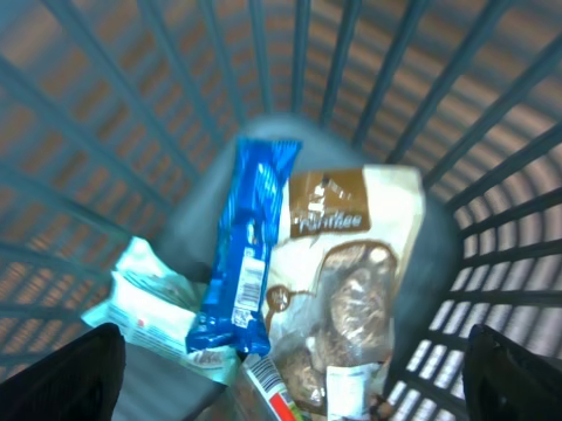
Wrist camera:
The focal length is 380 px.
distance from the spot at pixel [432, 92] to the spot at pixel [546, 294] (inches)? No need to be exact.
Around 5 inches.

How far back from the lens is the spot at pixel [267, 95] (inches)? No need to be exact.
Around 13 inches.

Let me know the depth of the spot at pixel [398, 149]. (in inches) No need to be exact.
Around 12 inches.

